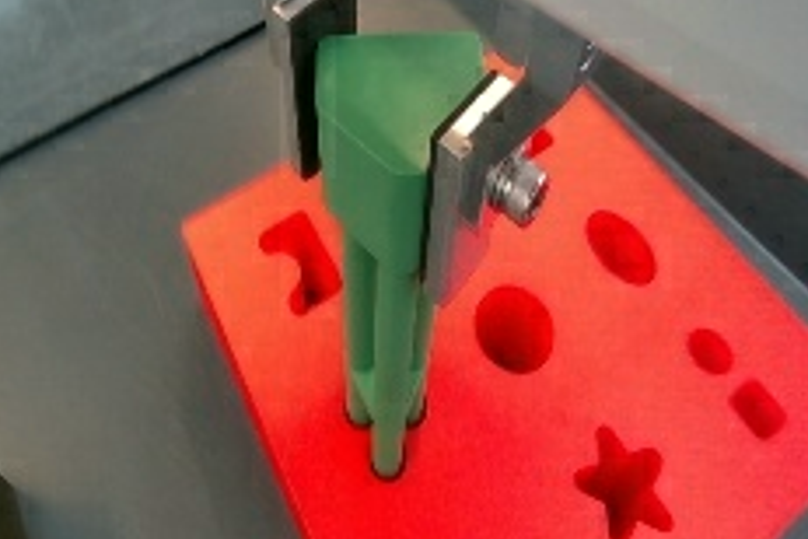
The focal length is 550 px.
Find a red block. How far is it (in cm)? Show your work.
Location: (613, 435)
Opposite edges: (297, 517), (788, 311)
Apparent span = sqrt((788 - 297)**2 + (517 - 311)**2) = 532 px
Actual span ~ 23.1 cm
Distance = focal length * actual span / apparent span = 550 * 23.1 / 532 = 23.9 cm
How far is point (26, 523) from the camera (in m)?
0.25
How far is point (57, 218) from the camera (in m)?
0.33
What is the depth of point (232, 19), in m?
0.40
